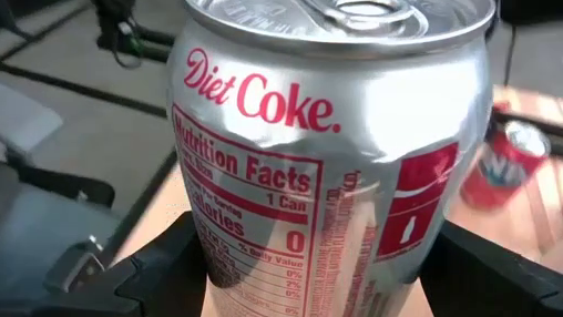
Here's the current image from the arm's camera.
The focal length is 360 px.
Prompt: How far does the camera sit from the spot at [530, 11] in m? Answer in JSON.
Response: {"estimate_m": 0.178}

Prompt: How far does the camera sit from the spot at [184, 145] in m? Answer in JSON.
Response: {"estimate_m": 0.065}

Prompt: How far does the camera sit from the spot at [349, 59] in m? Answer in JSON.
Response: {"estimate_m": 0.051}

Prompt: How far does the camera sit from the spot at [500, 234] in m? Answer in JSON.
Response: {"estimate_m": 0.479}

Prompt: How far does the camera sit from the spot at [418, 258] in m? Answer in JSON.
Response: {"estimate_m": 0.077}

